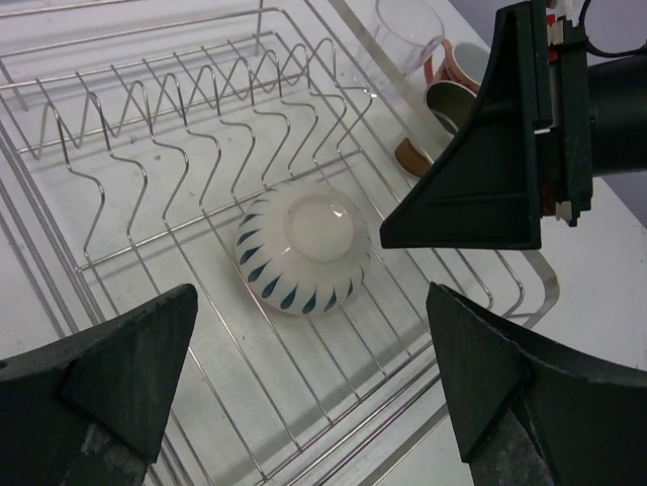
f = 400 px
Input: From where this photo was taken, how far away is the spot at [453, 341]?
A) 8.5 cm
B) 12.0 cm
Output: B
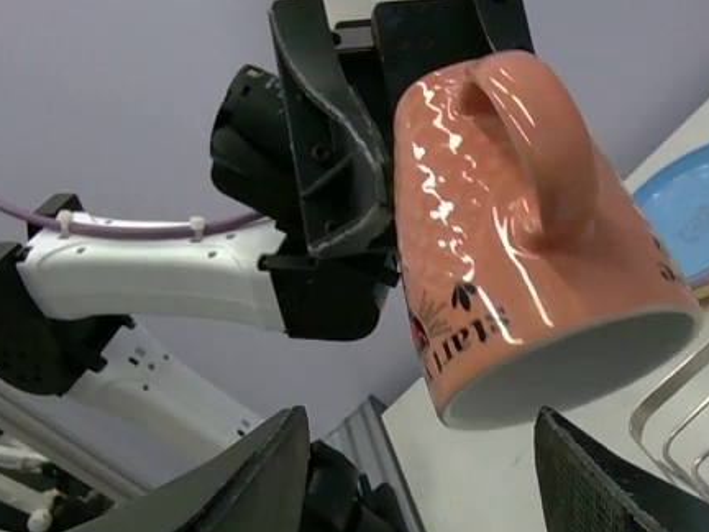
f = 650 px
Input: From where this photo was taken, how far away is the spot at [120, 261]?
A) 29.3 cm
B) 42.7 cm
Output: B
